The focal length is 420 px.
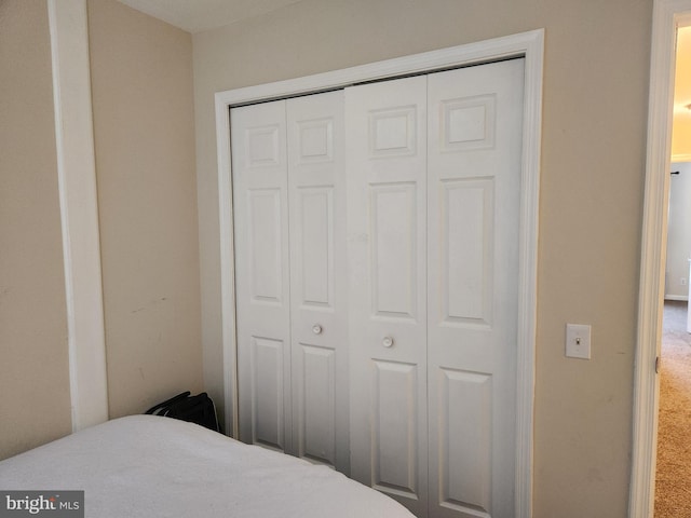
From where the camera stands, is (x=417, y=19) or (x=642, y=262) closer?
(x=642, y=262)

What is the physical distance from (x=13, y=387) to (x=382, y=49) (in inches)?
77.8

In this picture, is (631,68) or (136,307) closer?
(631,68)

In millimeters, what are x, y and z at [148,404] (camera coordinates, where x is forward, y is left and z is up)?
(2062, 979, -721)

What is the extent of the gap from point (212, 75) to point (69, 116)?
30.8 inches

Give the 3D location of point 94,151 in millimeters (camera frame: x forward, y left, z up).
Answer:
(1788, 1081, 463)

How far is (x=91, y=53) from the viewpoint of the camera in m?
1.78

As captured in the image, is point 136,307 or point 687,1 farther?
point 136,307

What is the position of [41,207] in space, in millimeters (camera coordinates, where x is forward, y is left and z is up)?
(1612, 1180, 199)

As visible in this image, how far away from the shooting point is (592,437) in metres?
1.52

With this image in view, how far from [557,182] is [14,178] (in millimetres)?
1996

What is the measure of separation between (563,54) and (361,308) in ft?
4.16

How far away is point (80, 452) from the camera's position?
1.38 m

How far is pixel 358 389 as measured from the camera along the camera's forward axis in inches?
76.5

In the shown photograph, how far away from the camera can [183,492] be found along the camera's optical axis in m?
1.17

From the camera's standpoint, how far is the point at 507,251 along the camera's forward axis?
5.37 ft

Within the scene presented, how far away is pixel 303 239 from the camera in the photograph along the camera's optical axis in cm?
208

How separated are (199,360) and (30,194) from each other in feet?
3.88

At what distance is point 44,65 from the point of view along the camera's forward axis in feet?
5.29

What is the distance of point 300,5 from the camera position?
6.37 feet

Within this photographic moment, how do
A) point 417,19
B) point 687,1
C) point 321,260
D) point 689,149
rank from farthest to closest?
point 689,149
point 321,260
point 417,19
point 687,1

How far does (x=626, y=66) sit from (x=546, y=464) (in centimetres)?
146

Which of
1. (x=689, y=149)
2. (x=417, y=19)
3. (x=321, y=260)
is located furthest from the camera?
(x=689, y=149)
